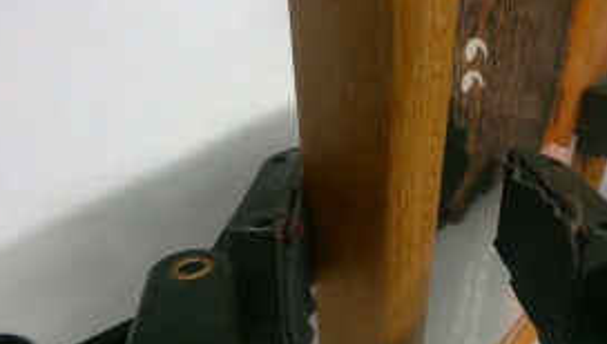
1. Find the distance between the surface at (x=90, y=184) and the camera.
20.0 centimeters
2. What's the range from the camera to the surface at (x=155, y=195)?
20.3 centimeters
3. How far does the camera sit from the surface at (x=161, y=108)?
22.9 centimeters
4. Now find how far the surface at (x=161, y=108) is from the surface at (x=467, y=168).
17.1 centimeters
5. I want to know how far the surface at (x=255, y=137) is from the surface at (x=155, y=195).
5.3 centimeters
6. Report the point-to-point distance between the surface at (x=547, y=150) and the surface at (x=90, y=184).
16.7 centimeters
7. Can you tell how far the surface at (x=547, y=150) is from the camera?
13.2 centimeters
8. Does the surface at (x=556, y=126) sit beyond the 20 centimeters mark from the camera?
no
